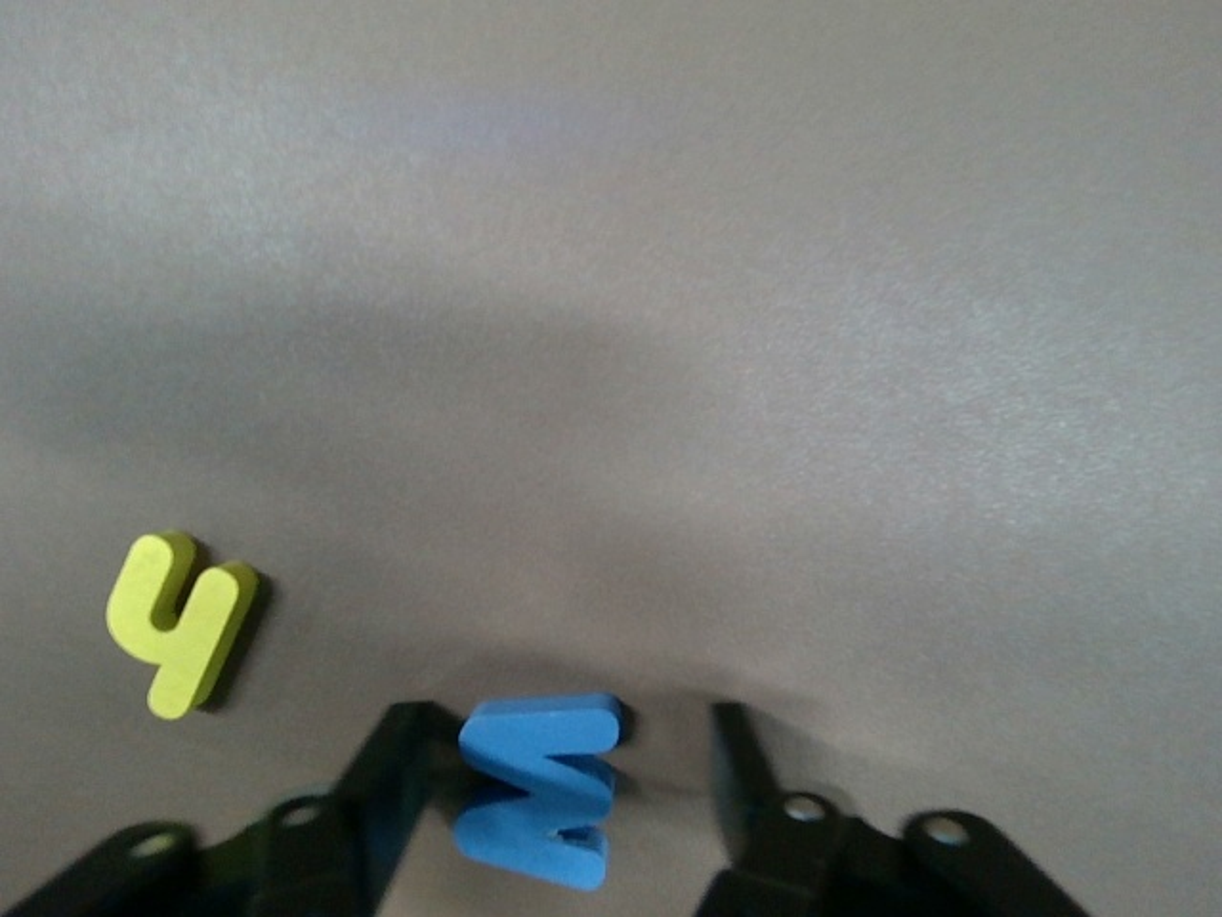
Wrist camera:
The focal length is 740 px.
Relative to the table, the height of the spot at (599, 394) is 0.000 m.
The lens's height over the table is 0.147 m.
